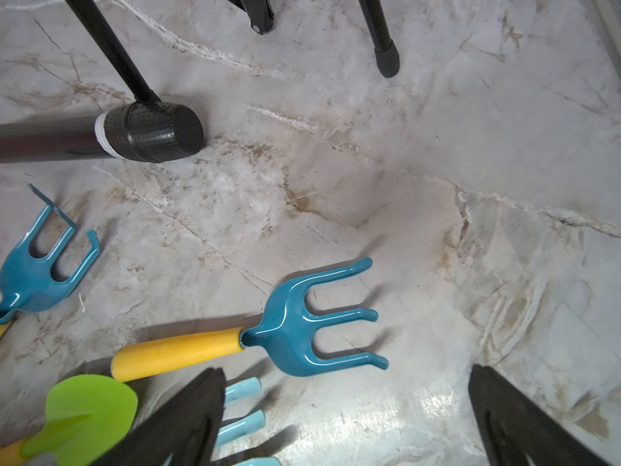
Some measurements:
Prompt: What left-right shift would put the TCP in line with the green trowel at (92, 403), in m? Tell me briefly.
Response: Close to 0.219 meters left.

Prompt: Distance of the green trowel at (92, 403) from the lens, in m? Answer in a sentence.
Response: That's 0.221 meters.

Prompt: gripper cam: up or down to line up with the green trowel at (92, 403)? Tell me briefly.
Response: Should be down.

